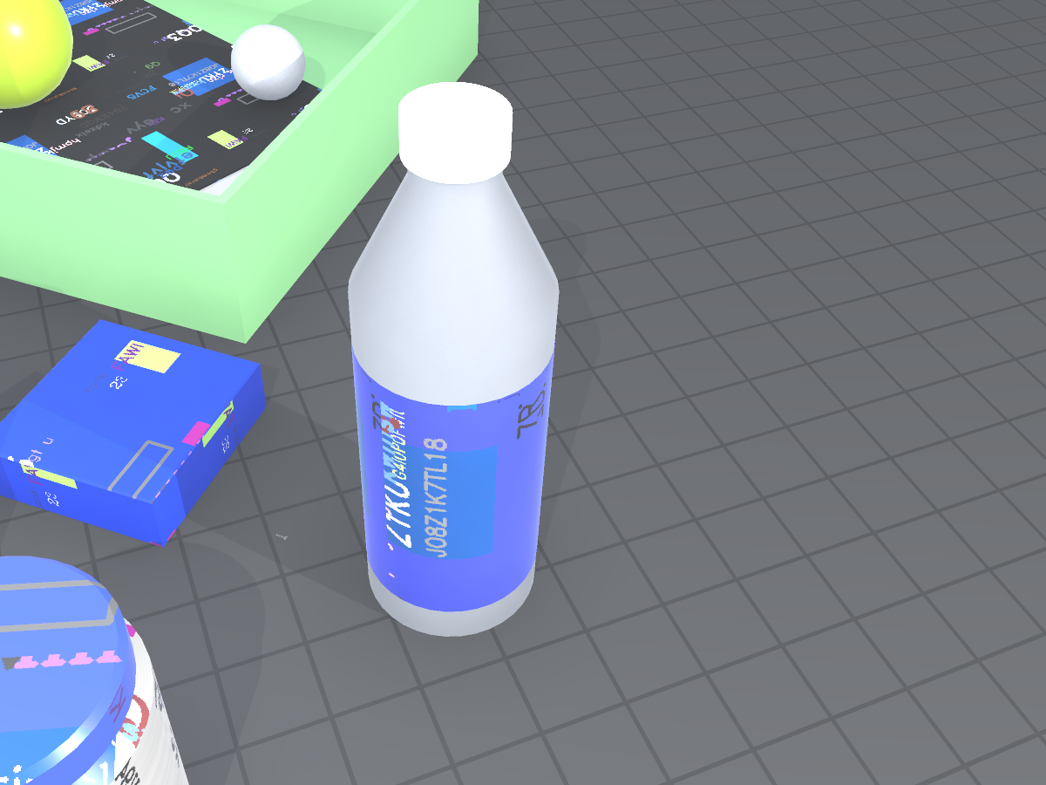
How far is the ball near (268, 62) from where the picture was taken?
a: 23.9 inches b: 12.6 inches c: 6.6 inches d: 3.5 inches
a
How far is the spot at (402, 235) from where the picture was taken?
a: 5.7 inches b: 12.3 inches c: 2.7 inches d: 1.2 inches
b
How far is the bottle near (452, 372) from where the picture was taken?
a: 26.9 inches b: 18.5 inches c: 12.7 inches
c
How far is the box near (128, 431) from where the picture was taken?
a: 17.3 inches b: 37.0 inches
a
